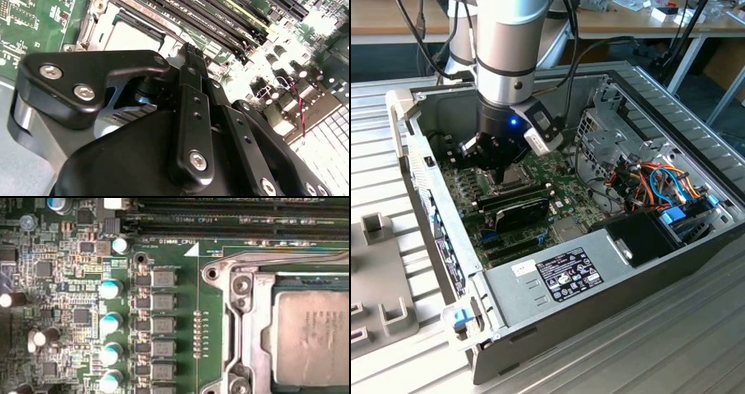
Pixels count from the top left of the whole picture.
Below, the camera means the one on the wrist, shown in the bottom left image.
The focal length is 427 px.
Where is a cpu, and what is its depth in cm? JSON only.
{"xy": [315, 335], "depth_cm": 19.0}
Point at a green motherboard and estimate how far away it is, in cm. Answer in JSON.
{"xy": [74, 308], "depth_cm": 19.3}
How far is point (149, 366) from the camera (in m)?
0.195
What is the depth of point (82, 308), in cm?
19.3
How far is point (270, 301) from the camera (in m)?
0.190
